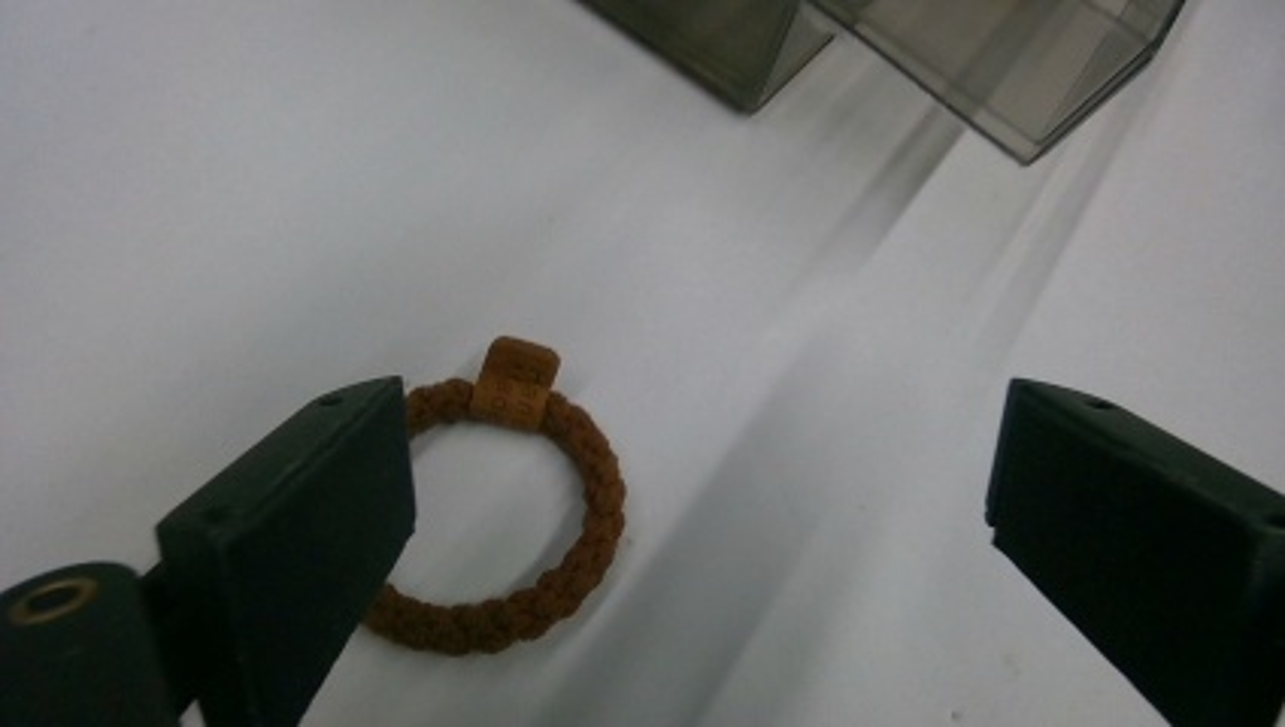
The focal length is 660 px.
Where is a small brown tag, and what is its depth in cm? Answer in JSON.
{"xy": [519, 371], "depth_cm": 12.9}
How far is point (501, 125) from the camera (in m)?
0.167
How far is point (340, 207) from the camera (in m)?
0.151
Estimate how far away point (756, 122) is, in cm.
18.2
